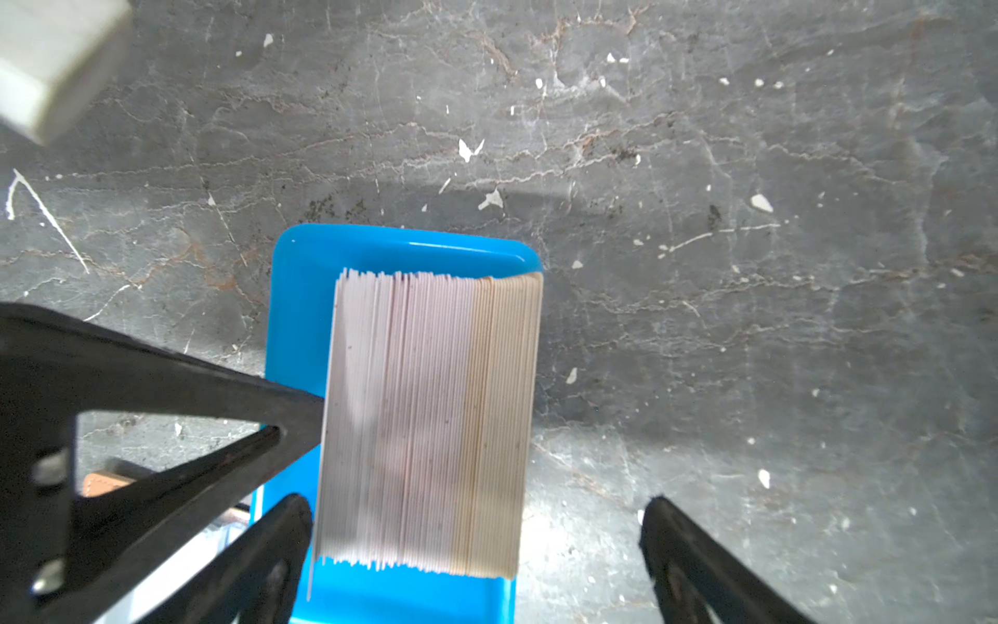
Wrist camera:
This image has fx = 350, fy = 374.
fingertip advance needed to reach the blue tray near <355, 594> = 0.009 m
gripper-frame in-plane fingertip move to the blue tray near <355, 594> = Left 0.047 m; down 0.057 m
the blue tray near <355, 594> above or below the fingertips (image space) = Below
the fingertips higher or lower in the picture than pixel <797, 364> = Lower
